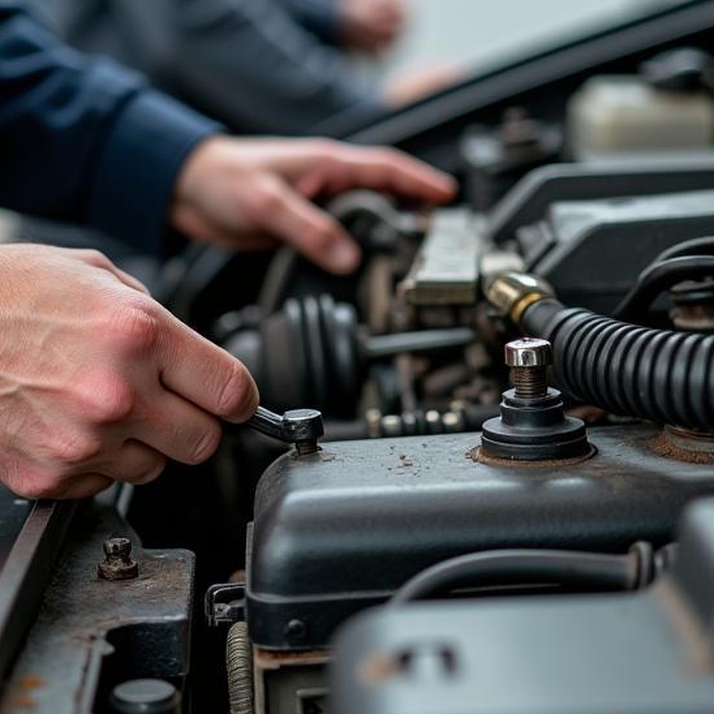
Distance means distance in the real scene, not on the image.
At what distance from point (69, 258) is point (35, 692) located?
0.30 m

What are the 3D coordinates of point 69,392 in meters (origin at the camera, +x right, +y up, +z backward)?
(-0.17, -0.02, -0.92)

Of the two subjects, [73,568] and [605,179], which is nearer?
[73,568]

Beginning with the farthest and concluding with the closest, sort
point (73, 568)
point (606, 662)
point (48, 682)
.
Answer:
point (73, 568), point (48, 682), point (606, 662)

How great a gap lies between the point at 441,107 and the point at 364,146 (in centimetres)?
10

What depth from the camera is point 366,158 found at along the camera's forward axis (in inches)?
61.4

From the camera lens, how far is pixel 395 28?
3106 mm

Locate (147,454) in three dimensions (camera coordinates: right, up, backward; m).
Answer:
(-0.13, -0.06, -0.97)

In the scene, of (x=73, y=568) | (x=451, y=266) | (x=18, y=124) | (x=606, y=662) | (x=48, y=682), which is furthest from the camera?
(x=18, y=124)

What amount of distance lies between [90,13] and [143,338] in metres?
1.80

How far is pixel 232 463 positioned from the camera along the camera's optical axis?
4.27 feet

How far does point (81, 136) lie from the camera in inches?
60.5

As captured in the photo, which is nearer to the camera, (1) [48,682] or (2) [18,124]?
(1) [48,682]

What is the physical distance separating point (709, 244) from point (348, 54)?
228 cm

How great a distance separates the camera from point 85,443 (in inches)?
36.7

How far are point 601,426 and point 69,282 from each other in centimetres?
35

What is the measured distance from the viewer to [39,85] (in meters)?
1.54

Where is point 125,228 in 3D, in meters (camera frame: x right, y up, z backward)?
(-0.23, 0.13, -1.56)

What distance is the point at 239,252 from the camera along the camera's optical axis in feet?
5.25

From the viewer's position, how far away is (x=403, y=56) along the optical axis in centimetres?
484

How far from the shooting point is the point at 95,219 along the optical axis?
1571mm

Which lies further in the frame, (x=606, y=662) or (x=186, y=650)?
(x=186, y=650)

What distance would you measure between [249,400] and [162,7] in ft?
5.29
